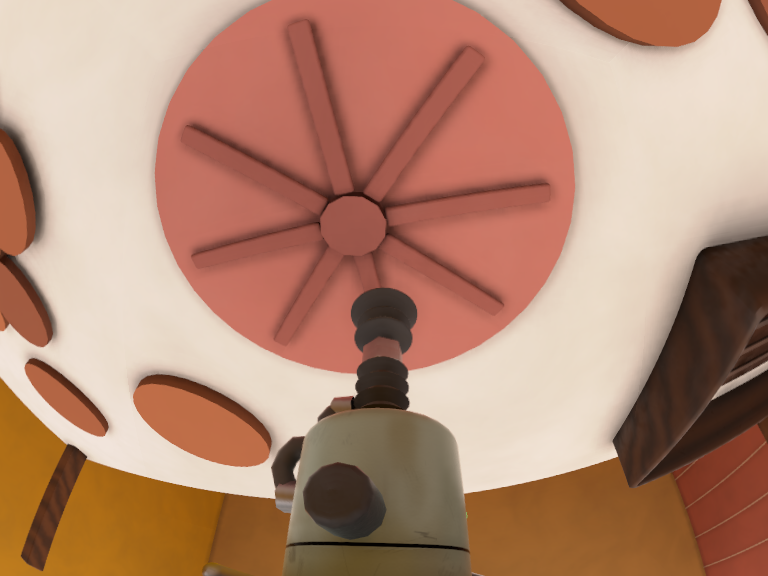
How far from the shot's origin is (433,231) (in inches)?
5.90

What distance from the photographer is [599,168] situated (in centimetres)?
14.0

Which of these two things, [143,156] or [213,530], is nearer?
[143,156]

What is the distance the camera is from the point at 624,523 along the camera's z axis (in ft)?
4.629

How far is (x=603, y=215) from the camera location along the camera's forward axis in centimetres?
15.5

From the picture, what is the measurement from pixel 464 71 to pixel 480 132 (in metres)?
0.027

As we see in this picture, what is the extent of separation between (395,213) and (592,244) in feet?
0.390

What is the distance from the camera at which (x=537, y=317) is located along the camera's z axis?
0.651 feet

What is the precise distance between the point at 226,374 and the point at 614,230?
0.952ft

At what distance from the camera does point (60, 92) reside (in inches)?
4.24

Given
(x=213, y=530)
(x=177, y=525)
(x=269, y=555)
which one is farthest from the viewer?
(x=213, y=530)

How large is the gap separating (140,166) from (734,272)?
373 mm

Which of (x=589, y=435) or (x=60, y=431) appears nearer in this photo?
(x=589, y=435)

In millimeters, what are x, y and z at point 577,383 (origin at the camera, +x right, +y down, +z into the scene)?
(163, 80, 241)

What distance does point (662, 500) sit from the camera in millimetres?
1402

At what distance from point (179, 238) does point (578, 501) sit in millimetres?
2561

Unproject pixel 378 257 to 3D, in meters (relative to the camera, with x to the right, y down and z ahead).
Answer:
(-0.003, -0.015, 0.159)

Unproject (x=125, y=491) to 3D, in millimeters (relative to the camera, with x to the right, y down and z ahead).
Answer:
(-1578, 1242, 1330)

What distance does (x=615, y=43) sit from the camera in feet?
0.332

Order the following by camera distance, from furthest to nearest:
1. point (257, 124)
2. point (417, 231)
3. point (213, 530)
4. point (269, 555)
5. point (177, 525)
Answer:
point (213, 530) > point (269, 555) > point (177, 525) > point (417, 231) > point (257, 124)

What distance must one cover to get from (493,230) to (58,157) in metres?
0.272

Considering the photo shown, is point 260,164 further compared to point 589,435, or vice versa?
point 589,435

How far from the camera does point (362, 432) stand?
2.50 inches
